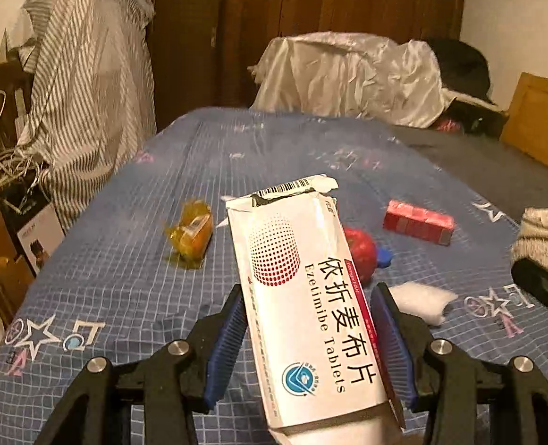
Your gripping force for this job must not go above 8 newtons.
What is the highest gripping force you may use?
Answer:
You may use a gripping force of up to 8 newtons.
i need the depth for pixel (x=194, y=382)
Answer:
6.7 centimetres
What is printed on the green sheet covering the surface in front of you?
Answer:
The sheet is blue, not green, and it has a grid pattern with stars and other designs.
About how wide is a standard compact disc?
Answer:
About 12 centimetres
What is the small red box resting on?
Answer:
The patterned fabric
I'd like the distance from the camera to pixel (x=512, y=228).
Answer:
49.8 centimetres
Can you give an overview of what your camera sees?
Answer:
Your black gripper is holding a carton upright over a bed-like surface covered in patterned fabric. Several small items are scattered on it, including a shiny yellow packet and a red box. Behind them are crumpled plastic sheeting, dark wood panels and a striped cloth hanging on the left.
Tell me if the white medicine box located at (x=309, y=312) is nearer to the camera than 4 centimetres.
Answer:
No
